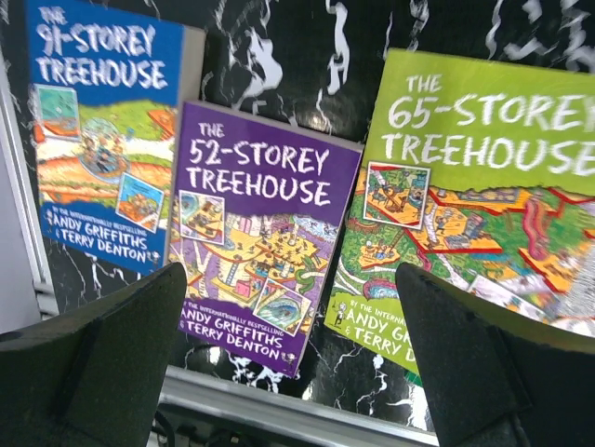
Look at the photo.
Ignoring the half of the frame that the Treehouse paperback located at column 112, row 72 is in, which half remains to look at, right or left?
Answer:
Right
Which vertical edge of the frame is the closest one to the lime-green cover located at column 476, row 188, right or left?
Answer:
Right
